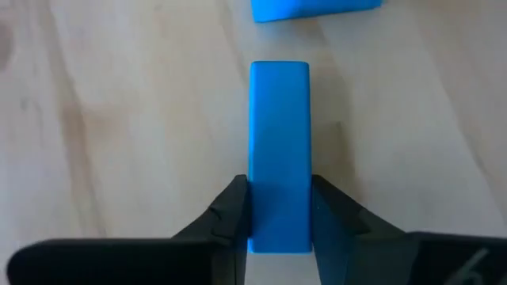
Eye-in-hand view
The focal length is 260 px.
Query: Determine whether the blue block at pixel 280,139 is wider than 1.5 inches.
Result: No
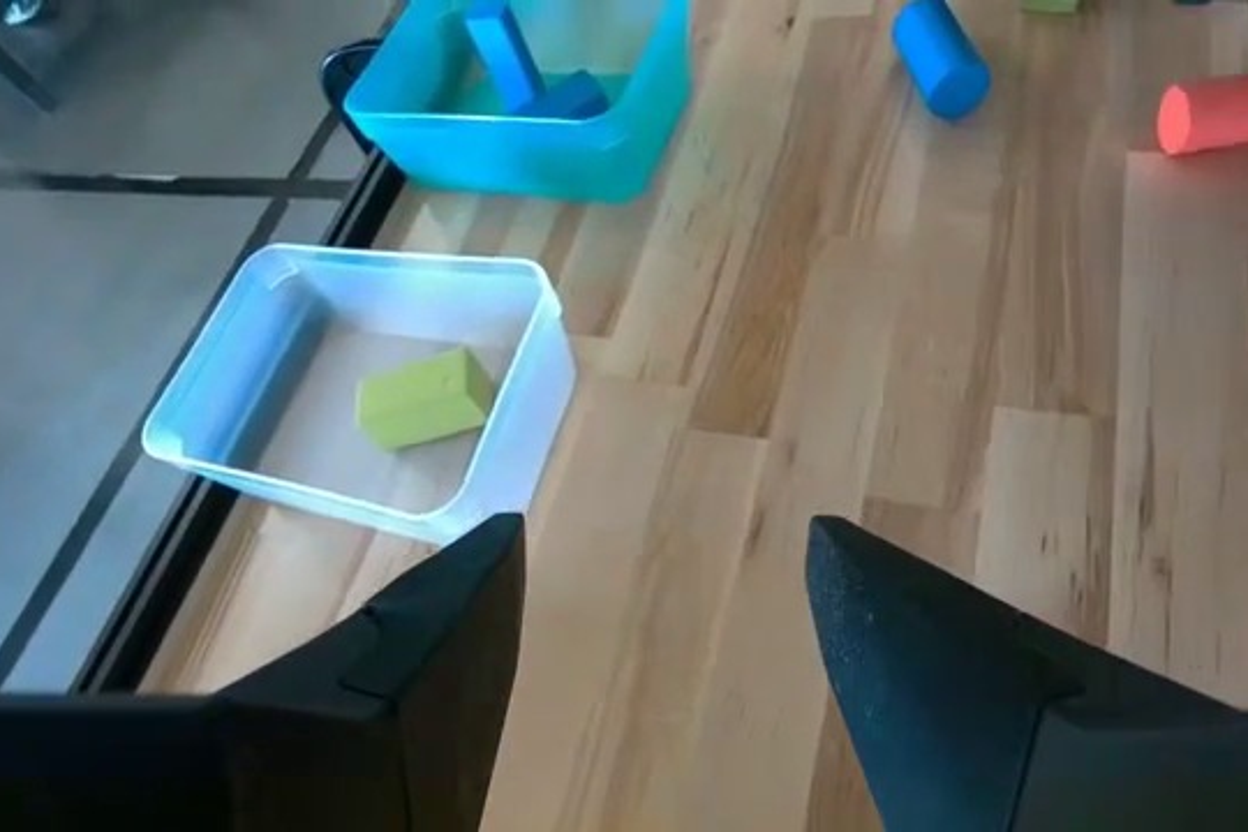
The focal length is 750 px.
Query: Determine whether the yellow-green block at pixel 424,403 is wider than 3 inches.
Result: No
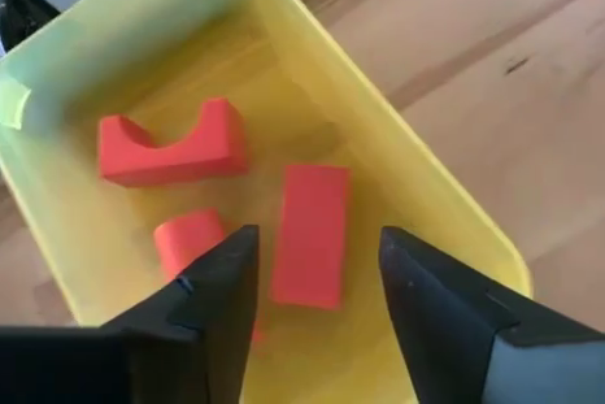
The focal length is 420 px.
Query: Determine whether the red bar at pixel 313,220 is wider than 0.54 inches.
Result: Yes
